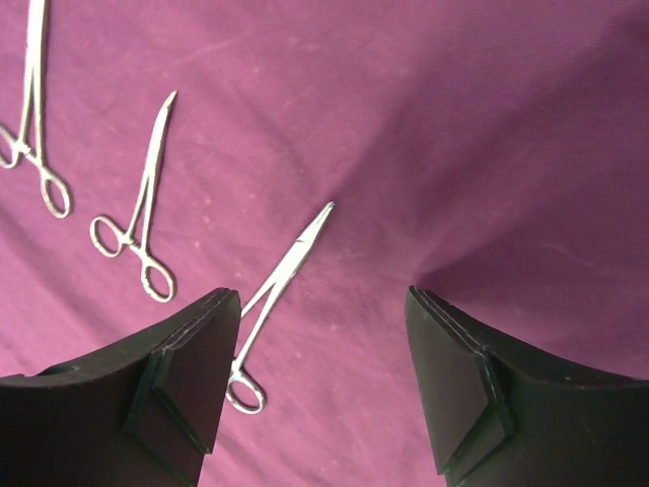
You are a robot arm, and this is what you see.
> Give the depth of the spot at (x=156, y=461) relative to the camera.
79 mm
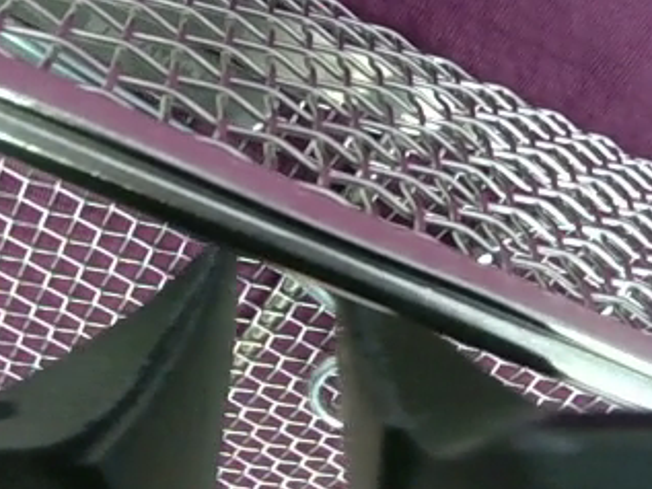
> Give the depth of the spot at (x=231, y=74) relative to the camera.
89 mm
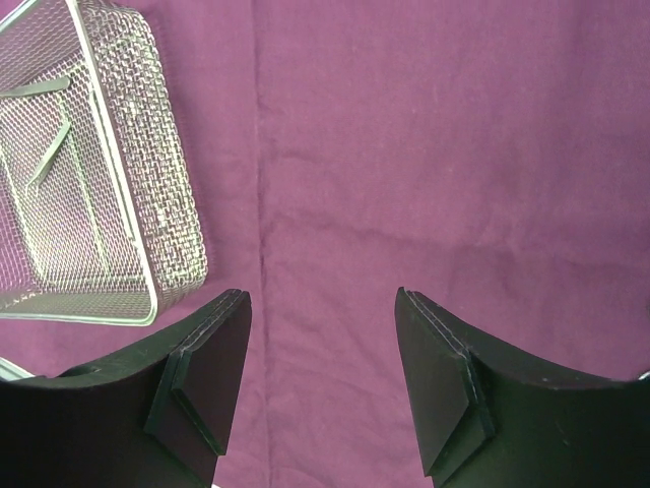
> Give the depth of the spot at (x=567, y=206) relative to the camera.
204 mm
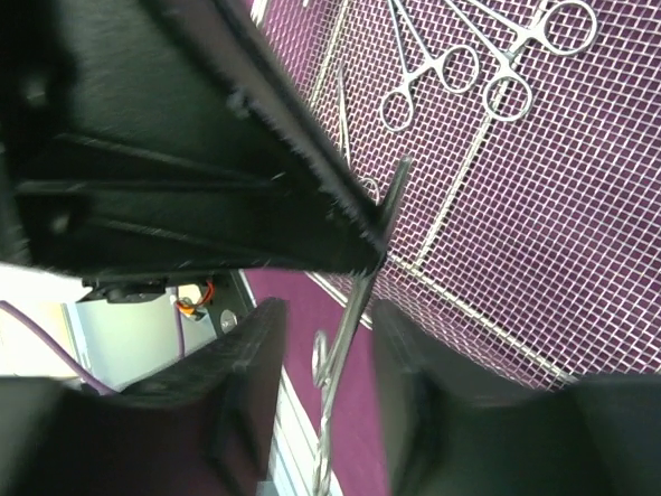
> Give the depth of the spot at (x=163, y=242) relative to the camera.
101 mm
